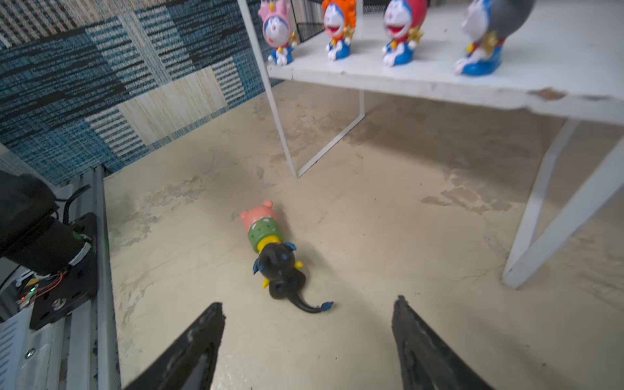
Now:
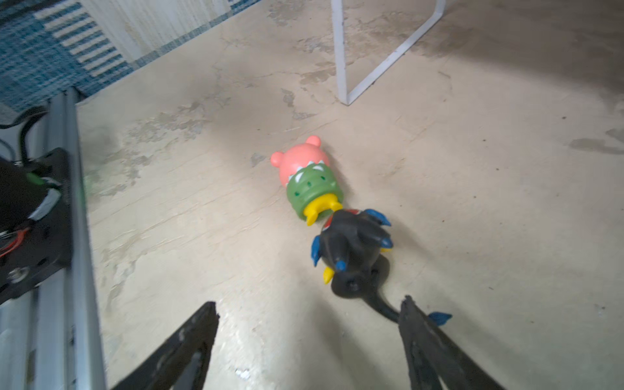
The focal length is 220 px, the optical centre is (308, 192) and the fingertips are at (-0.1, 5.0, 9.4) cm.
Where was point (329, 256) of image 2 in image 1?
[259, 266]
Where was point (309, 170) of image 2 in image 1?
[260, 222]
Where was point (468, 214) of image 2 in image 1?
[358, 245]
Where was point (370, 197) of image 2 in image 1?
[303, 237]
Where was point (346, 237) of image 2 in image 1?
[268, 256]
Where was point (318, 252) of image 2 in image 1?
[256, 266]
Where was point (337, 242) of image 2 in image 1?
[263, 259]
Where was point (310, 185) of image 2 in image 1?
[260, 230]
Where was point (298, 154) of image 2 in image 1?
[256, 212]
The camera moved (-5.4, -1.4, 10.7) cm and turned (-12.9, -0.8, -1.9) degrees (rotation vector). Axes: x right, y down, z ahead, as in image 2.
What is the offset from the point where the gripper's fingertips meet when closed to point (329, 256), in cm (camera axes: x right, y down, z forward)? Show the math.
In image 1: (259, 266)
Lens distortion: small
With the camera's turn undone = (259, 266) rotated by (12.9, 0.8, 1.9) degrees = (263, 212)
Parallax in x = 263 - 329 = -66 px
Pixels from centre = 263 - 308 = -45 px
Depth = (focal length * move right - pixels from centre * move ahead) / parallax = (220 * (-5.4) - (-45) * 10.7) / (-66) = (-1188 - (-481.5)) / (-66) = -706.5 / (-66) = 10.7 cm
Right of the camera: about 1.0 cm
Down from the camera: about 2.9 cm
From the fingertips = (right, down, depth) - fingertips = (1.0, 2.9, 10.7) - (-0.1, 5.0, 9.4) = (1.1, -2.1, 1.3) cm
Between the fingers? no
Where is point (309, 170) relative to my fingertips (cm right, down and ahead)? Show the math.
In image 1: (260, 222)
Lens distortion: small
With the camera's turn undone = (260, 222) rotated by (12.9, 0.8, 1.9) degrees = (263, 171)
Parallax in x = 263 - 309 = -46 px
Pixels from centre = 263 - 308 = -45 px
Depth = (focal length * move right - pixels from centre * move ahead) / parallax = (220 * (-5.4) - (-45) * 10.7) / (-46) = (-1188 - (-481.5)) / (-46) = -706.5 / (-46) = 15.4 cm
Right of the camera = (x - centre x) * depth / focal length = (309 - 308) * 15.4 / 220 = 0.1 cm
Down from the camera = (y - centre y) * depth / focal length = (170 - 192) * 15.4 / 220 = -1.5 cm
From the fingertips = (right, down, depth) - fingertips = (0.1, -1.5, 15.4) - (-0.1, 5.0, 9.4) = (0.2, -6.5, 6.0) cm
Between the fingers? no
